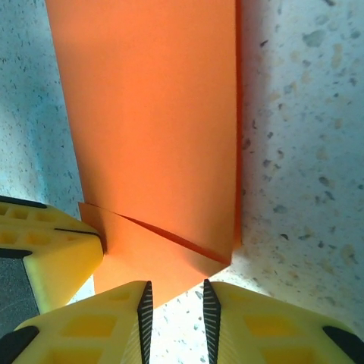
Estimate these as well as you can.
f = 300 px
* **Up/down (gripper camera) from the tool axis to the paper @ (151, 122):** up
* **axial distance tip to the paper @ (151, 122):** 0.036 meters
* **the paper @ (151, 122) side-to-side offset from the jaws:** left: 0.010 meters
